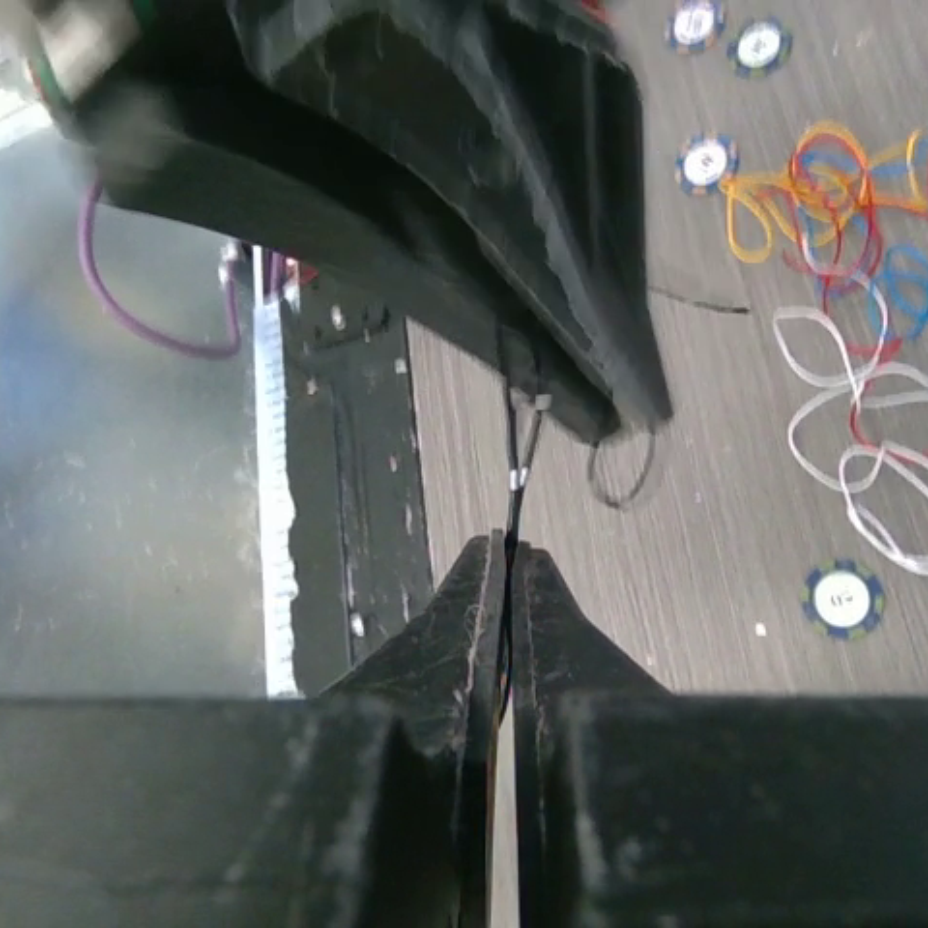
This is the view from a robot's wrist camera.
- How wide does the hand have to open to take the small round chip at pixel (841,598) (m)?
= 0.040
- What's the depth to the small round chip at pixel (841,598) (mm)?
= 432
